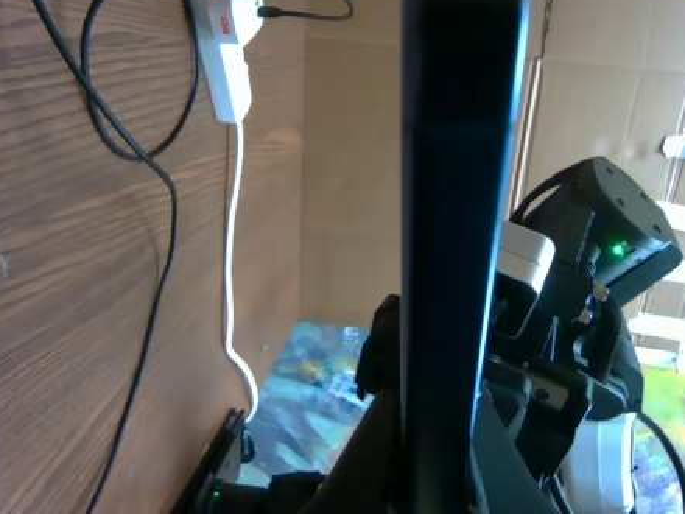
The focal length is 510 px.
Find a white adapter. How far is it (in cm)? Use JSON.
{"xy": [228, 0], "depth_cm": 46.7}
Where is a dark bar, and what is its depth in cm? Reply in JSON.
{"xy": [446, 359], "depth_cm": 6.2}
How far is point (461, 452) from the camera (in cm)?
6.9
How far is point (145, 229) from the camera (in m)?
0.446
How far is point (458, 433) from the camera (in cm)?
6.8
